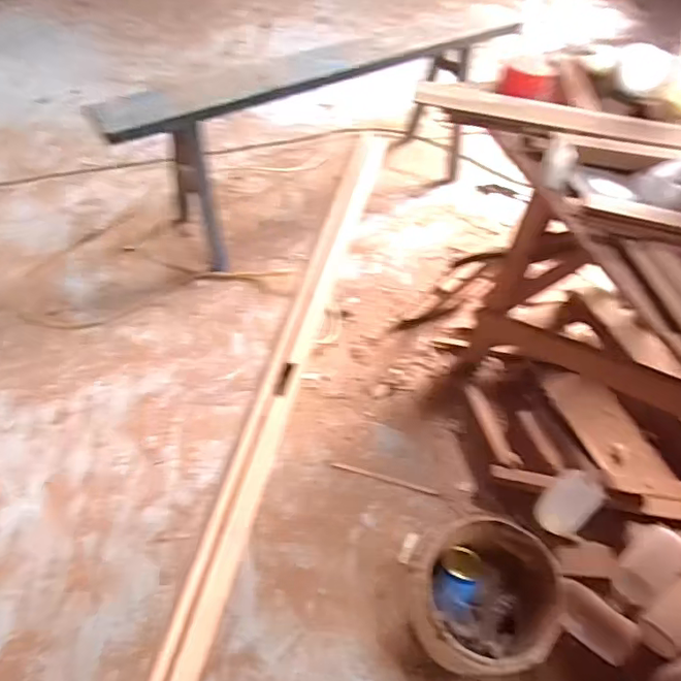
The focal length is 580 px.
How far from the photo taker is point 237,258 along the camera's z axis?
1.822 m

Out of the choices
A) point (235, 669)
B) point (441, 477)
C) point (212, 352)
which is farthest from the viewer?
point (212, 352)

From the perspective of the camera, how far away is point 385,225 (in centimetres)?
189.0

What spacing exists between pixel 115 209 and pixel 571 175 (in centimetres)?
143.3

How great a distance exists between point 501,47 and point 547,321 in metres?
1.560

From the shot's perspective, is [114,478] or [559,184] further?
[114,478]

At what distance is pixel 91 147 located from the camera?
206.7 cm

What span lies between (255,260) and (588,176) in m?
1.054

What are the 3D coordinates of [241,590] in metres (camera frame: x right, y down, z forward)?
(-0.209, 0.530, 1.231)

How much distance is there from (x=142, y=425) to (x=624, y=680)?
1194 millimetres

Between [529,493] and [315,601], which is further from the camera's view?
[529,493]

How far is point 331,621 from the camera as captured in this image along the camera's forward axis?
1.217 metres

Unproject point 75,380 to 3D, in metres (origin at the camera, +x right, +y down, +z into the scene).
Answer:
(-0.705, 0.106, 1.548)

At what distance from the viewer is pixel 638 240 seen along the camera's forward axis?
0.911 metres

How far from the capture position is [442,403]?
1523 mm

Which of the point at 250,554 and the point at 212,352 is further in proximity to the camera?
the point at 212,352

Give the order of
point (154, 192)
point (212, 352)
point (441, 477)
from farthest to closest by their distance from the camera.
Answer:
1. point (154, 192)
2. point (212, 352)
3. point (441, 477)

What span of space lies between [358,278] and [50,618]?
1150 mm

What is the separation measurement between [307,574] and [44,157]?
5.828 feet

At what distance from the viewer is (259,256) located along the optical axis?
1.824 m

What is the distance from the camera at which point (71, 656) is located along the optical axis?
1168 mm

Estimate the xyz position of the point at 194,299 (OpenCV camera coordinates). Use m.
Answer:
(-0.425, -0.119, 1.692)

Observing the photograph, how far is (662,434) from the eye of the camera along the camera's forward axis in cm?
150.8
